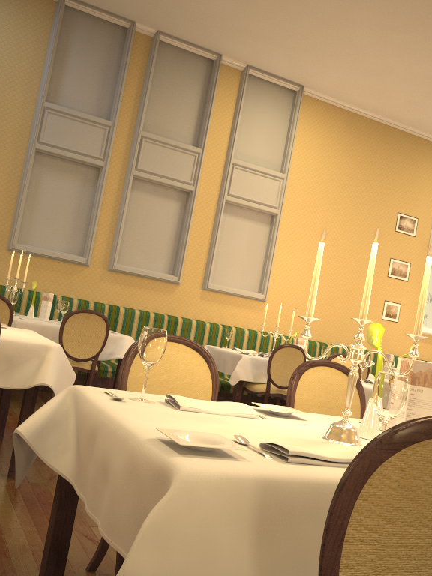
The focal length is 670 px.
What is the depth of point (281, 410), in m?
2.319
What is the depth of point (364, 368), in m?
5.617
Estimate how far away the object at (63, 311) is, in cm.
630.9
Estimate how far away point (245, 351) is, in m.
7.790
